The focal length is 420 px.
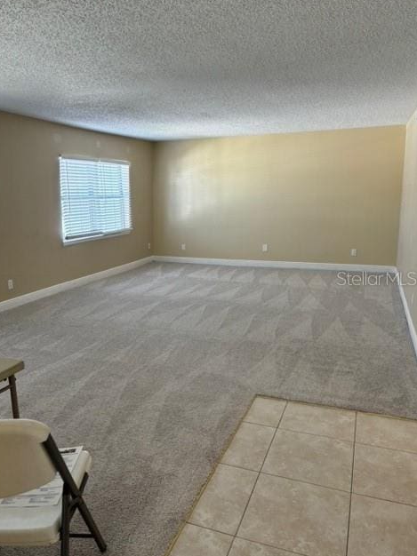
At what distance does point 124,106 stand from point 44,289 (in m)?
2.60

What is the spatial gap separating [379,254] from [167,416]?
5.50m

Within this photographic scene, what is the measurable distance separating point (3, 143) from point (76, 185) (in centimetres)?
136

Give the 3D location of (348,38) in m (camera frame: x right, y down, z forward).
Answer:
(0.86, -1.48, 2.61)

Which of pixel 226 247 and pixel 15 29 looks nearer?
pixel 15 29

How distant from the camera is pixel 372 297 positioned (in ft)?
18.1

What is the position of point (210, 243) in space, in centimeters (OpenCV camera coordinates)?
(3, -65, 802)

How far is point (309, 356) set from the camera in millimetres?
3597

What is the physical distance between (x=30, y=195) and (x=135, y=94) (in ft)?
6.87

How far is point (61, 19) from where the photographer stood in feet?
7.45

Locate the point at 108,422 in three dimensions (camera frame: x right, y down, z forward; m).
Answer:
(-0.62, 0.89, 2.61)

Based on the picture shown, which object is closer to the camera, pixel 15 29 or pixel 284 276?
pixel 15 29

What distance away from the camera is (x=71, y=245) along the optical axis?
19.9 ft

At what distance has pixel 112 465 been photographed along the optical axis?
7.20 ft

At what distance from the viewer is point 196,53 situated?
286 cm

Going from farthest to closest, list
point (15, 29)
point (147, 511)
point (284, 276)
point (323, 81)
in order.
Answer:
1. point (284, 276)
2. point (323, 81)
3. point (15, 29)
4. point (147, 511)

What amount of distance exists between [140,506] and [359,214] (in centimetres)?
619

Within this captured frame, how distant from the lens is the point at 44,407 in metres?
2.79

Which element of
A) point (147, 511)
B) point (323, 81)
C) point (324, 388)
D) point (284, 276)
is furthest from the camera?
point (284, 276)

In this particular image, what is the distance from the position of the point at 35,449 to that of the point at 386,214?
6844 mm

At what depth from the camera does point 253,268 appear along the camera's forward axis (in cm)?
755

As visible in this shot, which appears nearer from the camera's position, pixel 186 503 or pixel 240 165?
pixel 186 503

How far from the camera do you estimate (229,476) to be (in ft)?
6.87
